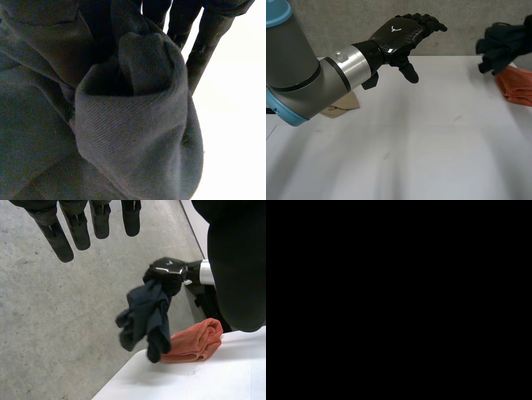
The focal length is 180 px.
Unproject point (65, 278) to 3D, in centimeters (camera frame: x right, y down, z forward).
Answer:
(-28.3, -9.1, 76.5)

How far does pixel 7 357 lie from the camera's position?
20.93 inches

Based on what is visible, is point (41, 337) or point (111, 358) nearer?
point (41, 337)

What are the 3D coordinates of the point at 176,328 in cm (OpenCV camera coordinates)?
(32.9, 21.9, 135.6)

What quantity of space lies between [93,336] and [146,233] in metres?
1.01

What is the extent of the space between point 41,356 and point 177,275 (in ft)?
1.67

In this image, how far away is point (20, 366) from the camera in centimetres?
54.8

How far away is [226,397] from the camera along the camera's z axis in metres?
0.40

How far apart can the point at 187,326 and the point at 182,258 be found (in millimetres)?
781

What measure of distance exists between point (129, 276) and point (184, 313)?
2.233 ft

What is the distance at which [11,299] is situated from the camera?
1.928 ft

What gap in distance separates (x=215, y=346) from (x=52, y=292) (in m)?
0.63

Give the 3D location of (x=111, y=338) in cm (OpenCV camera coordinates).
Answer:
(-10.3, 18.0, 85.2)

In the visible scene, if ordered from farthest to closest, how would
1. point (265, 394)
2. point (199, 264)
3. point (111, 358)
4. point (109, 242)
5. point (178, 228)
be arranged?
point (178, 228) → point (109, 242) → point (111, 358) → point (199, 264) → point (265, 394)

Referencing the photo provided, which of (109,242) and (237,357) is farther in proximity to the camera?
(109,242)

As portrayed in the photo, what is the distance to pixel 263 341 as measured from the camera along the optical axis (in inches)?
20.81

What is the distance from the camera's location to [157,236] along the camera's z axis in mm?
1604

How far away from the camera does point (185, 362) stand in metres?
0.61

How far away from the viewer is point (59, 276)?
0.74 metres

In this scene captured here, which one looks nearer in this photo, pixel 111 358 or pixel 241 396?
pixel 241 396

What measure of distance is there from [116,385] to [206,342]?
1.240 ft

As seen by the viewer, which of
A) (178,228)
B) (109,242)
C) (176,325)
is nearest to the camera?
(109,242)

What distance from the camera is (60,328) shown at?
2.233 ft
